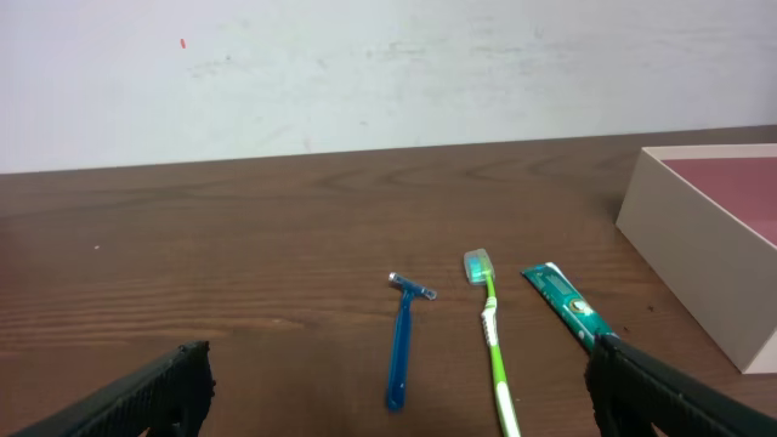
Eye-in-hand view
Q: If the teal toothpaste tube were slid sideways to the farther side edge of the photo, which edge would it reach, left or right?
A: Left.
Q: Swinging the camera left or right would put the teal toothpaste tube farther from the centre of view. Which is it?
A: Left.
